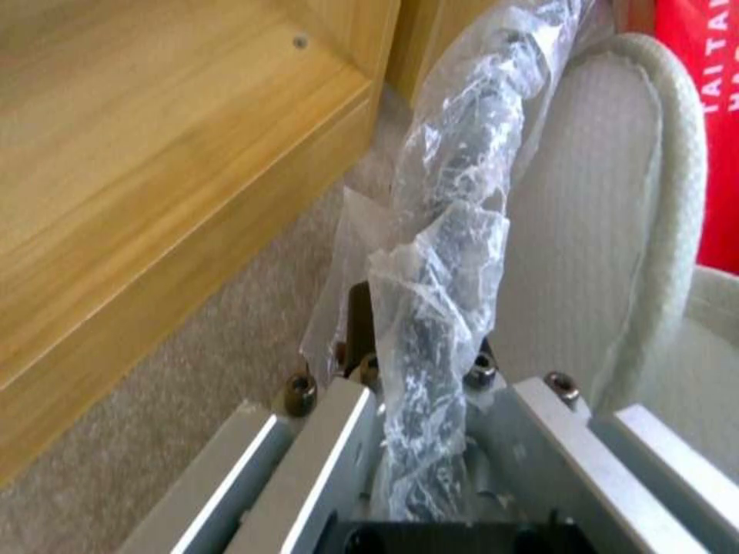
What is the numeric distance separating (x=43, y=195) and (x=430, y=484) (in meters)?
0.31

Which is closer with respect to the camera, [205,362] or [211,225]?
[211,225]

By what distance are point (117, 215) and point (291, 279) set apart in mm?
151

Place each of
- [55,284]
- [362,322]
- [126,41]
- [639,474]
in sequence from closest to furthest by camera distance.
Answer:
[639,474], [362,322], [55,284], [126,41]

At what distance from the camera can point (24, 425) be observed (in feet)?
0.82

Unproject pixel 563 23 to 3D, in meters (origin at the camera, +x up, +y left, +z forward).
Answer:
(0.068, -0.068, 0.129)

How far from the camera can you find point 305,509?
6.4 cm

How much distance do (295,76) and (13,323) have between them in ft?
0.82

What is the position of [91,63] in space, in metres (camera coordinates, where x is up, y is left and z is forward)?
(0.136, 0.229, 0.304)

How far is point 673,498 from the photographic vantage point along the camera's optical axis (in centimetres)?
6.7

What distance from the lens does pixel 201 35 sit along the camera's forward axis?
13.23 inches

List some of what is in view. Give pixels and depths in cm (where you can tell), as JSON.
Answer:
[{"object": "wrapper", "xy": [462, 169], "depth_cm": 11.0}, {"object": "slipper", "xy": [600, 231]}]

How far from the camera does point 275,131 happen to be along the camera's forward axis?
317 millimetres

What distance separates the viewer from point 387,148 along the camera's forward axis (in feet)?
1.47

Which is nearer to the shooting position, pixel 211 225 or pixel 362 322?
pixel 362 322

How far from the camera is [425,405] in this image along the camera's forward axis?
0.10 metres

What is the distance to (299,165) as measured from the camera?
34.0 centimetres

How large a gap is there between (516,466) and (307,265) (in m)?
0.31
